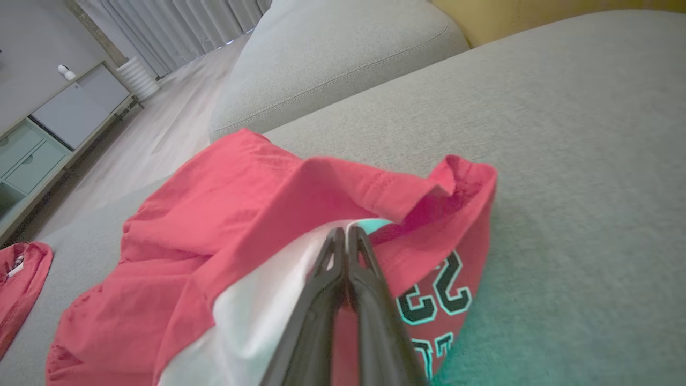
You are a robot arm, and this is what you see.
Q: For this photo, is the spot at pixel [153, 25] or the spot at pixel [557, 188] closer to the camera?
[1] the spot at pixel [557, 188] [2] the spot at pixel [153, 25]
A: [1] the spot at pixel [557, 188]
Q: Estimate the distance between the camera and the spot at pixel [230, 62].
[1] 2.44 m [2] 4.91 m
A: [1] 2.44 m
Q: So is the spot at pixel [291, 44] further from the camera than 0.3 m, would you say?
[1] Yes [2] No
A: [1] Yes
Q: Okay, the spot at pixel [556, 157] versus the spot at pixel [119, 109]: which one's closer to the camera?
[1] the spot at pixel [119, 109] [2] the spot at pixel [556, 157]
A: [2] the spot at pixel [556, 157]
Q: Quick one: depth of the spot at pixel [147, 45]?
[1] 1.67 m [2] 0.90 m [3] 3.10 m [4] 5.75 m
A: [3] 3.10 m
